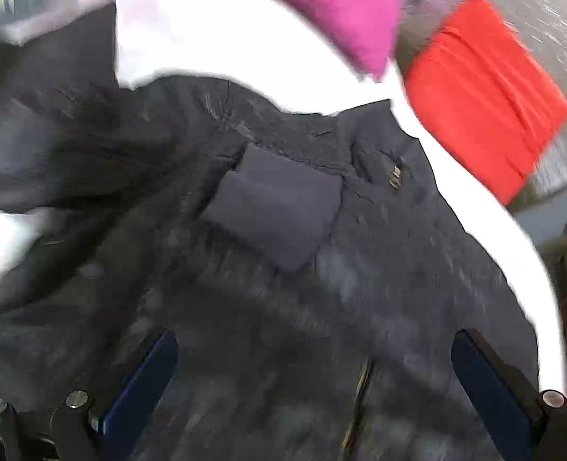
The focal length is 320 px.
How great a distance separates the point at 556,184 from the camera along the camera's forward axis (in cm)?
71.2

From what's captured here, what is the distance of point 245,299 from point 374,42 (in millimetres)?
325

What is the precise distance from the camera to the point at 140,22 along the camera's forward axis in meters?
0.33

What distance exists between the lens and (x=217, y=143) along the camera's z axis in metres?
0.26

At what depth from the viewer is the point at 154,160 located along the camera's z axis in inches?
8.27

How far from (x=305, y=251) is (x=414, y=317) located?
0.11 metres

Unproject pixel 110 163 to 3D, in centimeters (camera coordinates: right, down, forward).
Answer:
(-11.0, -4.2, 18.0)

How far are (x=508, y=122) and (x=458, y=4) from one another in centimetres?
31.2

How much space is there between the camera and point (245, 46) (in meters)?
0.35

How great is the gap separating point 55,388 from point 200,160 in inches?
7.49

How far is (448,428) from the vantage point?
0.773ft

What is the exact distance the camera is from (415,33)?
65.6 cm

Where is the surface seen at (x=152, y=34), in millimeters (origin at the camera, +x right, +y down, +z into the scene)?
(-174, -249, 335)

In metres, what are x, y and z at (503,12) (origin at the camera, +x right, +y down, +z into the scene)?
(0.502, -0.527, 0.500)

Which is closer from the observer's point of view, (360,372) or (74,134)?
(74,134)

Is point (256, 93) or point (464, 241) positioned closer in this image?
point (256, 93)

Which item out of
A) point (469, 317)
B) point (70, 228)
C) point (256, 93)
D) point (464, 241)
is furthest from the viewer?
point (464, 241)

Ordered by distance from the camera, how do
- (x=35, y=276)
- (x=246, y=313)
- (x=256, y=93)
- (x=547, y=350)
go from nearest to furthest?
(x=35, y=276), (x=246, y=313), (x=256, y=93), (x=547, y=350)

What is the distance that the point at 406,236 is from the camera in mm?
279

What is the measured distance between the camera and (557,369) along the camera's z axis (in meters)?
0.45

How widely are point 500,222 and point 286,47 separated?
51.7 centimetres

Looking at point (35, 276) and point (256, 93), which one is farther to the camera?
point (256, 93)

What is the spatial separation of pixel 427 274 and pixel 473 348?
0.20 metres
